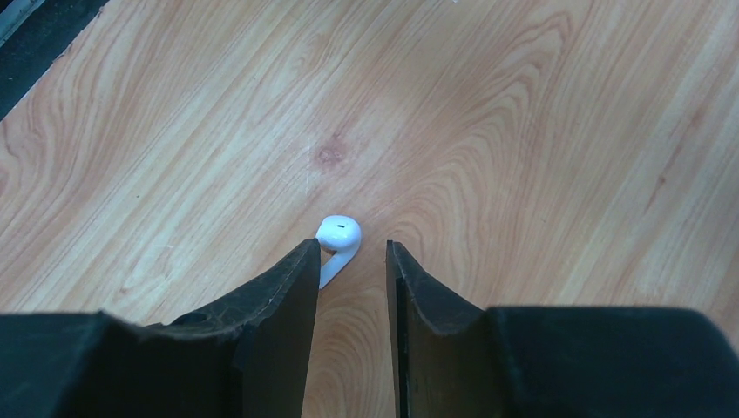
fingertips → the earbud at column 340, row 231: 0.01 metres
